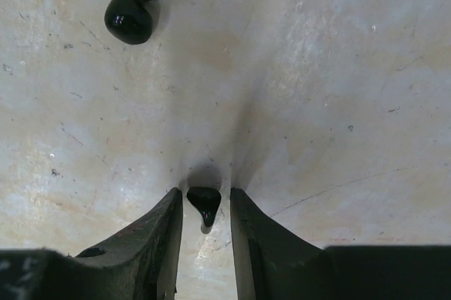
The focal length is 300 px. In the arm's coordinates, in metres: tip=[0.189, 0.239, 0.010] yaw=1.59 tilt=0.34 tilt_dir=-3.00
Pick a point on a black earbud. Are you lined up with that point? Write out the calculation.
Black earbud: at (128, 21)
Going straight down, the gripper lands at: (207, 192)
Error right in the picture ~ -0.024 m
Error up in the picture ~ 0.079 m
Picture right, in the arm's axes = (cos(yaw), sin(yaw)) = (cos(1.59), sin(1.59)) = (-0.019, 1.000)
Picture up, in the arm's axes = (-sin(yaw), cos(yaw)) = (-1.000, -0.019)
Move = error right * picture right + error up * picture up = -0.024 * (-0.019, 1.000) + 0.079 * (-1.000, -0.019) = (-0.079, -0.026) m
Target = tip + move = (0.189, 0.239) + (-0.079, -0.026) = (0.110, 0.213) m
Length of the move = sqrt((-0.079)**2 + (-0.026)**2) = 0.083 m
Lined up (within 0.02 m)? 0.083 >= 0.02, so no
